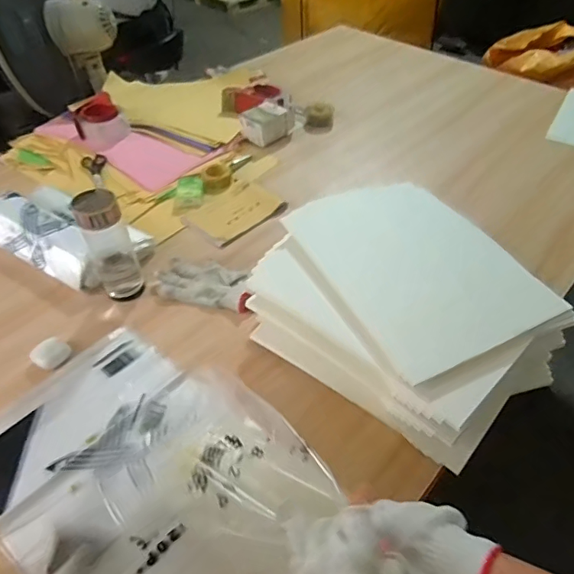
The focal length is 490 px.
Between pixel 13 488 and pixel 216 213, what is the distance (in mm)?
589

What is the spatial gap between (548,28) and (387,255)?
2.21 meters

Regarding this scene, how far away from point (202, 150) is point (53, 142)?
0.35m

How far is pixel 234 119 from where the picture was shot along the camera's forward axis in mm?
1252

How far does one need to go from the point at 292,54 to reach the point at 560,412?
1481 mm

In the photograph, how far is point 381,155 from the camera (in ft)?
3.79

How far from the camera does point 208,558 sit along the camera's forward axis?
1.812ft

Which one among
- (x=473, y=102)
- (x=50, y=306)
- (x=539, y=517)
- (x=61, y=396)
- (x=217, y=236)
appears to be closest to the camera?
(x=61, y=396)

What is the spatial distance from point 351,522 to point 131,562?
314 mm

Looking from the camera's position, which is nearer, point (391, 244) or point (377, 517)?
point (377, 517)

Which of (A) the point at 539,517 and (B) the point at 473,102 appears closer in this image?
(B) the point at 473,102

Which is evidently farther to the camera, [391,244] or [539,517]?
[539,517]

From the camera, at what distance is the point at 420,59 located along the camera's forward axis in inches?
63.05

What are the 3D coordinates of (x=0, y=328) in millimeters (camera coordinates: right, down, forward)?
(-465, 68, 842)

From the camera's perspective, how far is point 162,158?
115.5cm

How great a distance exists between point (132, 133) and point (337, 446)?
895mm

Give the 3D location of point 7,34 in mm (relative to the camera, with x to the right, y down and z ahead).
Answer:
(-703, -640, 1311)

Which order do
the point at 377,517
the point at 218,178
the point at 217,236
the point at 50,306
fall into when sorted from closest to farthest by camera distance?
1. the point at 377,517
2. the point at 50,306
3. the point at 217,236
4. the point at 218,178

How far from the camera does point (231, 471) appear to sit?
486 mm

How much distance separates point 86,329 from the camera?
83.5cm

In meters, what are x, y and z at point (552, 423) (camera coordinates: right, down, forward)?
(0.896, 0.459, 1.572)

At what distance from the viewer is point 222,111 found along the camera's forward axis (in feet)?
4.23

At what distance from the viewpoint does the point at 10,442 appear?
0.69m
